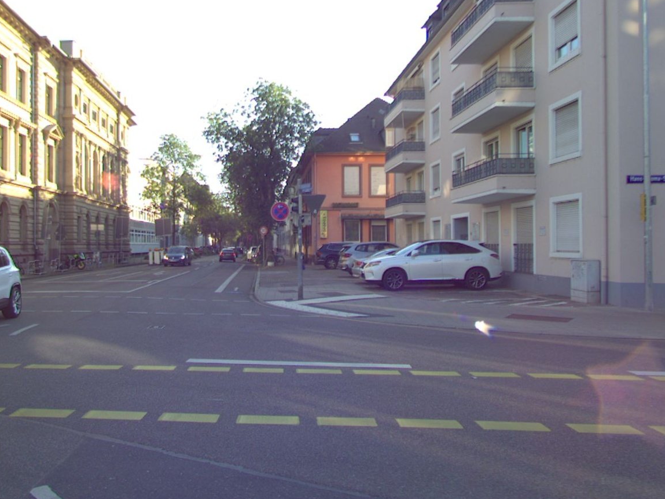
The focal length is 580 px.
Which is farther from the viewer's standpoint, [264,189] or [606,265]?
[264,189]

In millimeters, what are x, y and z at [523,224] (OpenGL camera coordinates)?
(6185, 834, -20303)

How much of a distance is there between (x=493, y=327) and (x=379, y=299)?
530cm

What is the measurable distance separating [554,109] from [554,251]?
158 inches

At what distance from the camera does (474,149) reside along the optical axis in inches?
956

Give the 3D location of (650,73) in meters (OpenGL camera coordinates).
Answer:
(7.32, 4.03, -14.75)

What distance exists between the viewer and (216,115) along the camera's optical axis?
41133 millimetres

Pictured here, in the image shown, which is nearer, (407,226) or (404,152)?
(404,152)

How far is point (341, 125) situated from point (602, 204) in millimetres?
32639

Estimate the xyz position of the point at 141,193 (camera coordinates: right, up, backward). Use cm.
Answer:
(-2252, 639, -6561)

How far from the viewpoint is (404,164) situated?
31902 mm

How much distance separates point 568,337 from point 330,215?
110 ft

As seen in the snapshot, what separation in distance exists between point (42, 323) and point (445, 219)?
20387mm

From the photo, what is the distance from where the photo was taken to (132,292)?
19.9 meters

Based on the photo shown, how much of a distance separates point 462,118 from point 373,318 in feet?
36.1

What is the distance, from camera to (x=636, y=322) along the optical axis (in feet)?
41.6

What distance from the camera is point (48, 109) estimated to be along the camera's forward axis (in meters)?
42.1

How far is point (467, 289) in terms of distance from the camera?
2013 cm

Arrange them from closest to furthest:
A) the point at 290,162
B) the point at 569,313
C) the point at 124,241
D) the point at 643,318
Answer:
1. the point at 643,318
2. the point at 569,313
3. the point at 290,162
4. the point at 124,241

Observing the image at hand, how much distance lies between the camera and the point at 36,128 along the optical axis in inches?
1524

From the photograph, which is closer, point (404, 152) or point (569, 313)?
point (569, 313)

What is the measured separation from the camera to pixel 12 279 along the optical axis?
11.8 meters

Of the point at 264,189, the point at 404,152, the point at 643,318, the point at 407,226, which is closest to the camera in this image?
the point at 643,318
